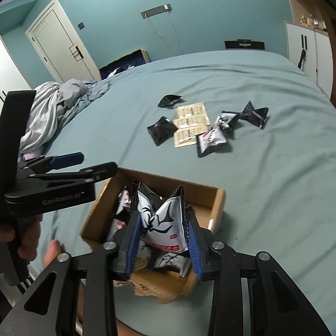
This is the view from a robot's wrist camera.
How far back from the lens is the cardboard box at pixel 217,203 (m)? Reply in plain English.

It's roughly 0.171 m from the lens.

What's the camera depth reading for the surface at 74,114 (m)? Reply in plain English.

It's roughly 0.702 m from the lens.

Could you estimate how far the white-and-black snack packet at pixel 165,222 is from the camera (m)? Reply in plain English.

The camera is 0.102 m from the white-and-black snack packet at pixel 165,222.

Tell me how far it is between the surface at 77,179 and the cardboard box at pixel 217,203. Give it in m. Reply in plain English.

It's about 0.146 m.

